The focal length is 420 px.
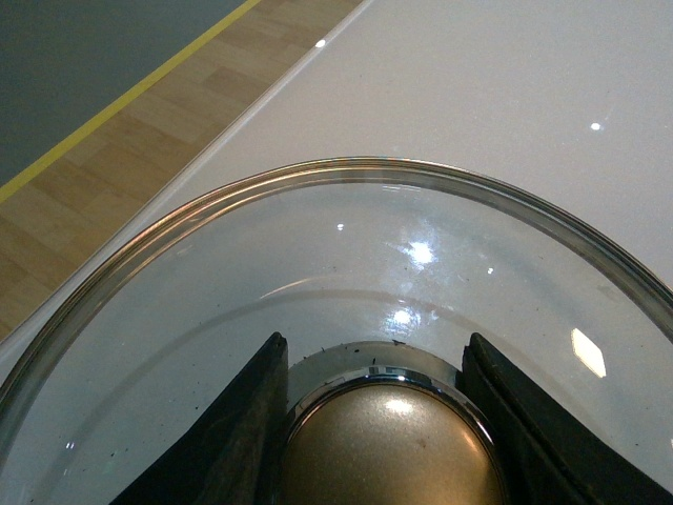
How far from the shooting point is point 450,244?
18.6cm

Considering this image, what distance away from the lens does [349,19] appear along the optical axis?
32.4cm

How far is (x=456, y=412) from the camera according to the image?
78mm

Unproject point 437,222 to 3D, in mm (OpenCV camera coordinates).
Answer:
(45, -16, 188)

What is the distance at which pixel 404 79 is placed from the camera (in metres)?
0.29

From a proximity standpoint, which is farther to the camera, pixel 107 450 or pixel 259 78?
pixel 259 78

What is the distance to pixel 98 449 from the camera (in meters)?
0.15

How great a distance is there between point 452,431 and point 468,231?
0.12m

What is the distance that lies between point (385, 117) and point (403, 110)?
0.01m

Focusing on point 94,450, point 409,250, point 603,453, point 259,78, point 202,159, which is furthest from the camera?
point 259,78

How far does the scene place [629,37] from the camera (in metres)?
0.31

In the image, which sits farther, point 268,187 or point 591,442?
point 268,187

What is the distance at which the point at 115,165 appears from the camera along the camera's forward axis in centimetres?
125.9

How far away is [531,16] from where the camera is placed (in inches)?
12.77

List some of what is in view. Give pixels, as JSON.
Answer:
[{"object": "glass pot lid", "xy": [317, 264]}]

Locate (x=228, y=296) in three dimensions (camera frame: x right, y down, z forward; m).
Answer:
(-0.047, 0.016, 0.183)

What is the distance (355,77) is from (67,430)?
0.844 feet

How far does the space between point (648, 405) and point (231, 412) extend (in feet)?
0.56
